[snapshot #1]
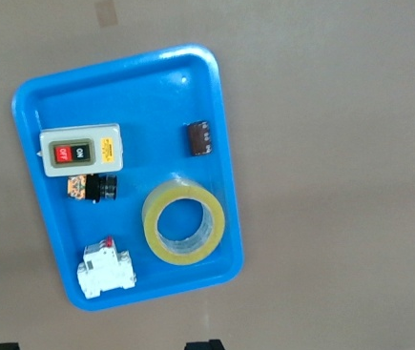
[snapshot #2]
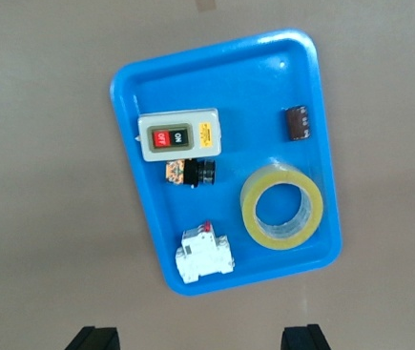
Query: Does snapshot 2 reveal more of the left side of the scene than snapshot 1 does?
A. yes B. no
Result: A
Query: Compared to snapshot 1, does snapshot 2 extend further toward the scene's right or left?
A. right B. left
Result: B
